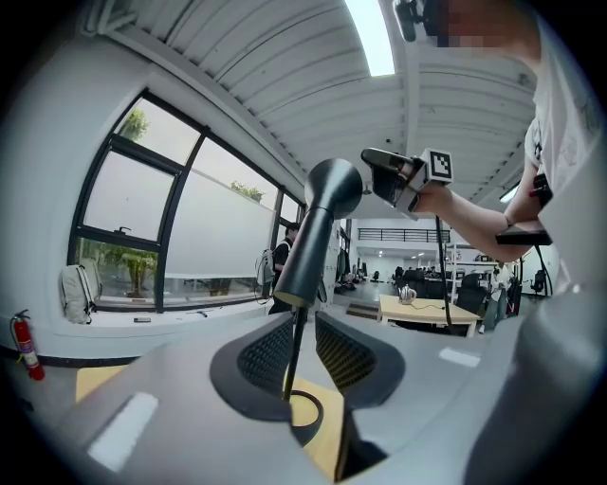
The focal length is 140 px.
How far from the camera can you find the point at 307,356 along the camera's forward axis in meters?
1.515

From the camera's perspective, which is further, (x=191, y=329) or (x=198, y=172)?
(x=198, y=172)

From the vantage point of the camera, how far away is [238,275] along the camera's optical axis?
2039mm

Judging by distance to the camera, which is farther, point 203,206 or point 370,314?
point 370,314

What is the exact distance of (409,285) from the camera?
1957mm

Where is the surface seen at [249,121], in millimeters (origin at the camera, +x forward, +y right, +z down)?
(1455, -664, -1544)

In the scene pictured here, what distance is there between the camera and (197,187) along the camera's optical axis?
1.427m

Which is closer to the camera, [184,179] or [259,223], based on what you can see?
[184,179]

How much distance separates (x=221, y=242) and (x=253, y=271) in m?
0.767

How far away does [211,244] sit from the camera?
164.3 cm

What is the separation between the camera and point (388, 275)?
523.2cm

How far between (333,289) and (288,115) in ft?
12.209

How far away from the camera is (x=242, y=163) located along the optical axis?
1.964 metres

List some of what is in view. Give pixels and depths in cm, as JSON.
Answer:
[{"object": "thin stem", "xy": [296, 350], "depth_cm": 15.9}]

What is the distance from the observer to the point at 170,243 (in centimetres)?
119.6

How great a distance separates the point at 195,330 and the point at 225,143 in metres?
2.332

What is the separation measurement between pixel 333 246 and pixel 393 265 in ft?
11.259

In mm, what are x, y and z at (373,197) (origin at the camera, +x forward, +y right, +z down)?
(3249, 1758, -1107)
